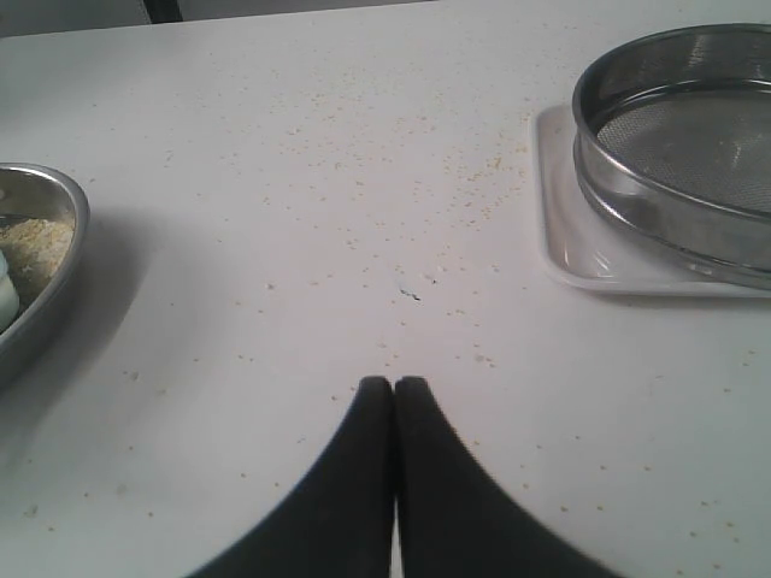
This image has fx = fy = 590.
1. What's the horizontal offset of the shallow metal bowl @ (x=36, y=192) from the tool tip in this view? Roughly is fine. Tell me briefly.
Roughly 9 inches left.
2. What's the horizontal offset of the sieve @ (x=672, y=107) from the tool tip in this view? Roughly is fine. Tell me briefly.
Roughly 8 inches right.
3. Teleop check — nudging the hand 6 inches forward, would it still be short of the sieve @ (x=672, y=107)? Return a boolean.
true
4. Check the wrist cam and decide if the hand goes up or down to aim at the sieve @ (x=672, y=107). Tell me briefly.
Up, in the image.
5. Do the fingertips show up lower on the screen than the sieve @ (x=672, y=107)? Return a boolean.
True.
